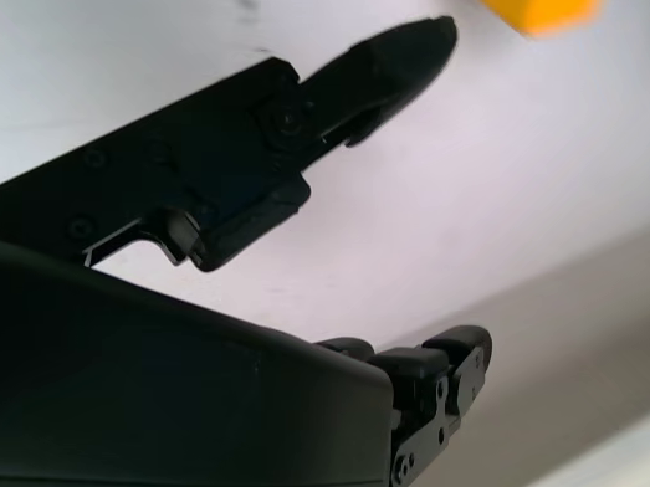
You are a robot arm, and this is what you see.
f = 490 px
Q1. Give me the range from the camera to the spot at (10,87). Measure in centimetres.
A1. around 27.3 centimetres

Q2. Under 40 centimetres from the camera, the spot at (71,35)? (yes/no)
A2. yes

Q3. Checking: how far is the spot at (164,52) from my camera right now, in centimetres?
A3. around 29.1 centimetres

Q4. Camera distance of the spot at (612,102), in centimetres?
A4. around 50.9 centimetres

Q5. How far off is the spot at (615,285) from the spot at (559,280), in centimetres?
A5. around 13.1 centimetres

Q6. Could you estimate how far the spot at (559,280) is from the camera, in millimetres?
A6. around 809 millimetres

